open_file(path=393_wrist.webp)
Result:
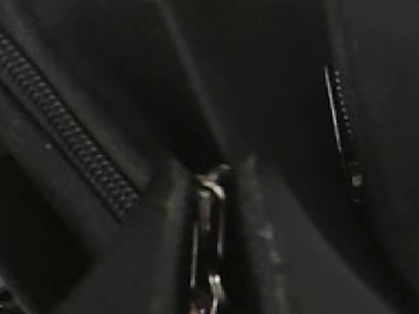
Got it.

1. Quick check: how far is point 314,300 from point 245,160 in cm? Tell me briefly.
The estimated distance from point 245,160 to point 314,300 is 3.7 centimeters.
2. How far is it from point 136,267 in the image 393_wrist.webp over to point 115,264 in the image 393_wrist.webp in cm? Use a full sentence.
The vector from point 136,267 in the image 393_wrist.webp to point 115,264 in the image 393_wrist.webp has a length of 0.3 centimeters.
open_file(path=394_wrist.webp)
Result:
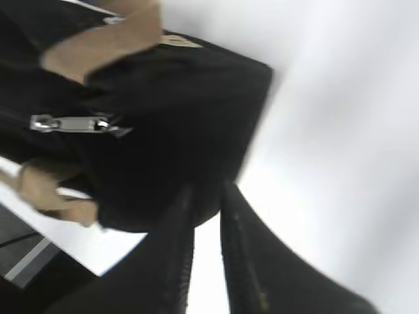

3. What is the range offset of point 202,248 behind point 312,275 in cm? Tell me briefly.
The extra depth of point 202,248 over point 312,275 is 29.8 centimeters.
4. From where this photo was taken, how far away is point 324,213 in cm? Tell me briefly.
Point 324,213 is at a depth of 32.4 centimeters.
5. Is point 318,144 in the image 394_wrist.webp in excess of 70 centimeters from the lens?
nope
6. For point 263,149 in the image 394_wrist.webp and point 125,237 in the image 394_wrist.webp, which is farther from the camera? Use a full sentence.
Depth comparison of point 263,149 in the image 394_wrist.webp and point 125,237 in the image 394_wrist.webp: the farther is point 125,237 in the image 394_wrist.webp.
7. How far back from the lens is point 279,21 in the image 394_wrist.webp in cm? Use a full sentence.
From the lens, point 279,21 in the image 394_wrist.webp is about 32.0 centimeters away.
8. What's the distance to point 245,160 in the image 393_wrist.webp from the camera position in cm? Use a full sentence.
Along the camera's viewing axis, point 245,160 in the image 393_wrist.webp is 11.3 centimeters out.
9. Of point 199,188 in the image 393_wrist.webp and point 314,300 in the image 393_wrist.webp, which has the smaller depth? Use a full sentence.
Looking at point 199,188 in the image 393_wrist.webp and point 314,300 in the image 393_wrist.webp, the camera sits closer to point 314,300 in the image 393_wrist.webp.
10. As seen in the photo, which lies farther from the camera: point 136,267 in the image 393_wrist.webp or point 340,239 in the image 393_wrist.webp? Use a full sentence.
In terms of distance to the camera, between point 136,267 in the image 393_wrist.webp and point 340,239 in the image 393_wrist.webp the larger belongs to point 340,239 in the image 393_wrist.webp.
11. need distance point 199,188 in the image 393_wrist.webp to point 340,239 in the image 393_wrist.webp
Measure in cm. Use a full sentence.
The estimated distance from point 340,239 in the image 393_wrist.webp to point 199,188 in the image 393_wrist.webp is 3.0 centimeters.
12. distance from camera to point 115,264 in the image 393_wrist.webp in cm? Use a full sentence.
Relative to the camera, point 115,264 in the image 393_wrist.webp sits at a depth of 8.8 centimeters.
